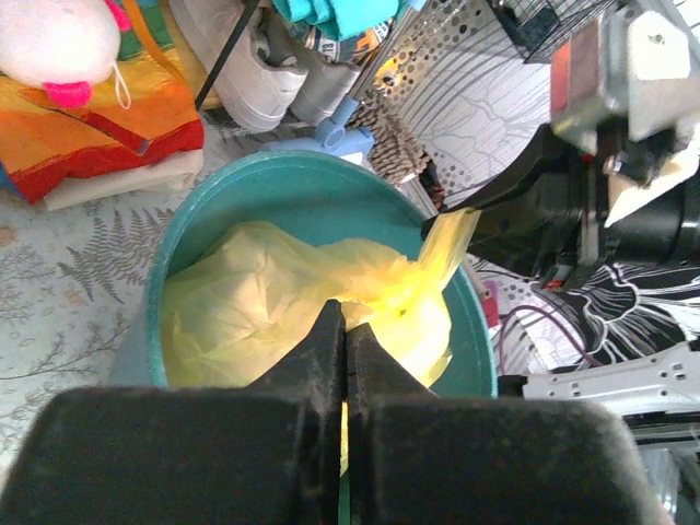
distance the spot at pixel (469, 150) to the spot at pixel (333, 146) (metres): 0.338
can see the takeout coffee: false
farther of the spot at pixel (76, 354) and the spot at pixel (278, 252): spot at pixel (76, 354)
bag in frame: true
